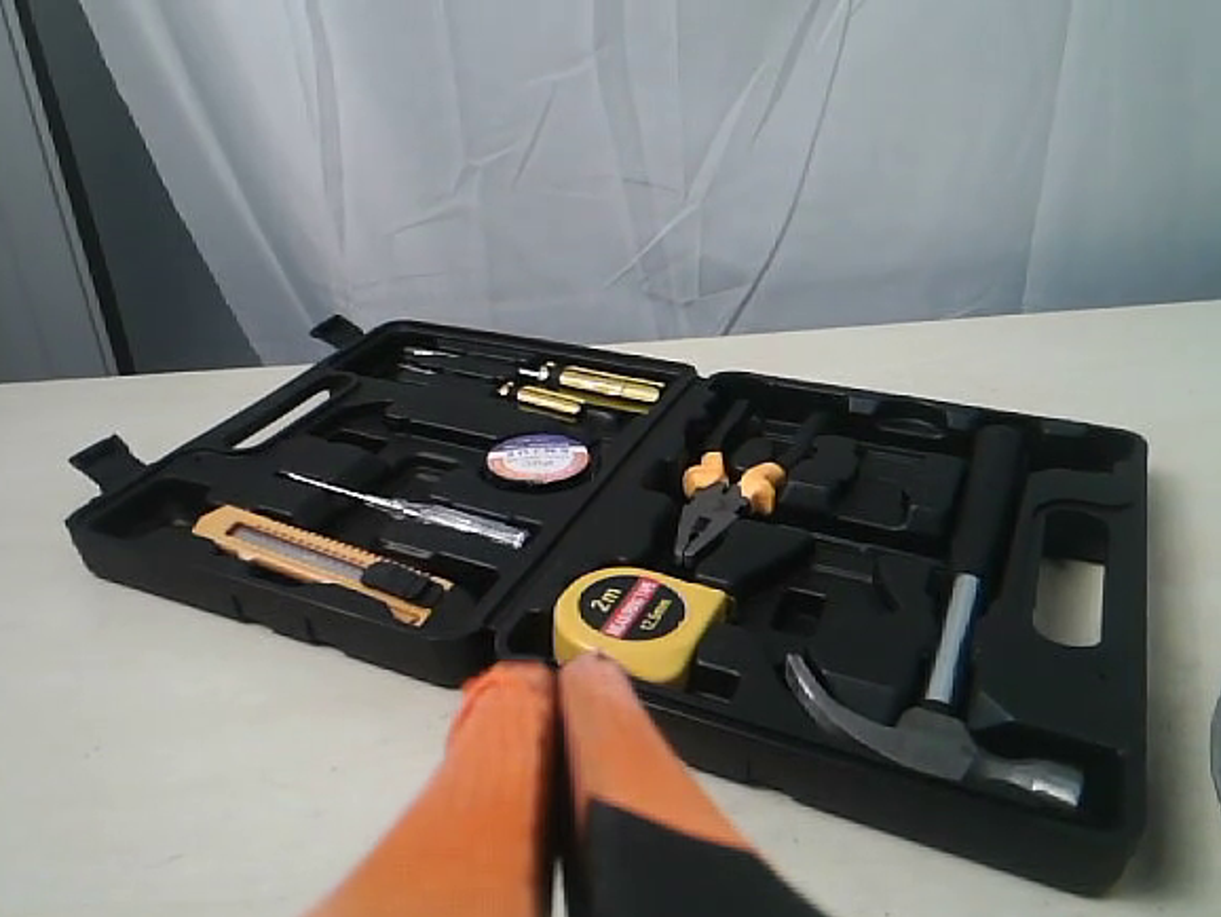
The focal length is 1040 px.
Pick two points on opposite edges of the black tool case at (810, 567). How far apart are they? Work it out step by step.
True span: about 43.4 cm
Endpoints: (272, 393), (1144, 676)
Span in the image = sqrt((1144 - 272)^2 + (676 - 393)^2) = 917 px
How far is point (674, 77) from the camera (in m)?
0.690
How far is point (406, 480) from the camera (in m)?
0.522
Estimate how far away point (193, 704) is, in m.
0.408
